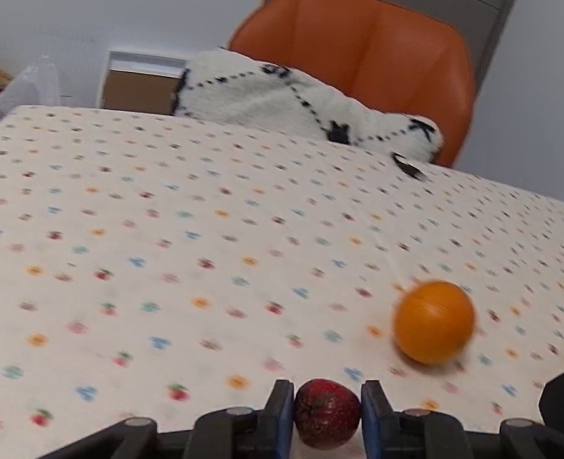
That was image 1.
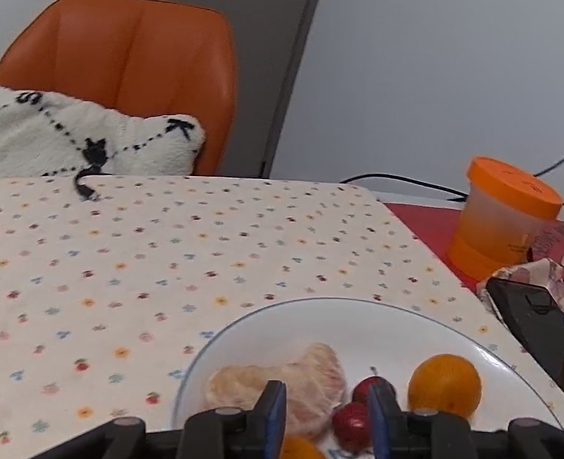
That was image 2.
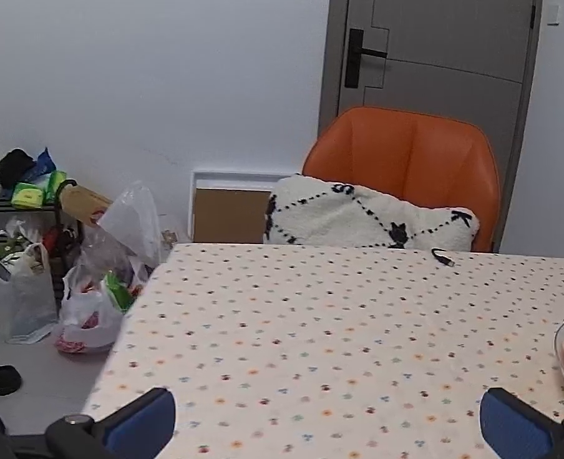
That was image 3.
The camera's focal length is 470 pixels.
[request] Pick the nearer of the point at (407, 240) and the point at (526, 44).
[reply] The point at (407, 240).
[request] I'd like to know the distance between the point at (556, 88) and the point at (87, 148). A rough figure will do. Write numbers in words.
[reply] One hundred ninety-two centimetres.
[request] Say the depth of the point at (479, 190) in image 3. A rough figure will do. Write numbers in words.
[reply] One hundred centimetres.
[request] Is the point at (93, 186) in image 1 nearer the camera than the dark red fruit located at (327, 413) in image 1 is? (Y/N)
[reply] N.
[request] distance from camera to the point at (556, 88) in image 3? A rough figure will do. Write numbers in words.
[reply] One hundred fifty-four centimetres.
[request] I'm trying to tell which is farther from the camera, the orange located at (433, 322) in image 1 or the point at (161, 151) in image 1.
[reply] The point at (161, 151) in image 1.
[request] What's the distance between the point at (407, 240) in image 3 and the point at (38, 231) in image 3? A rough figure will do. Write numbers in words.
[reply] One hundred fifty centimetres.
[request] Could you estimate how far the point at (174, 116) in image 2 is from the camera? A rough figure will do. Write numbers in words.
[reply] Seventy-six centimetres.
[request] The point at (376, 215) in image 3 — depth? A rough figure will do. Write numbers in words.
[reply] One hundred two centimetres.
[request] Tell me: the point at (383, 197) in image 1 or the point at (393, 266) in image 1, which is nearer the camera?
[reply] The point at (393, 266) in image 1.
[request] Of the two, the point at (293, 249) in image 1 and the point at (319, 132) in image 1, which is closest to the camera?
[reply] The point at (293, 249) in image 1.
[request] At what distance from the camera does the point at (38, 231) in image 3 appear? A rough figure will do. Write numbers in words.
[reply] One hundred seventy-five centimetres.
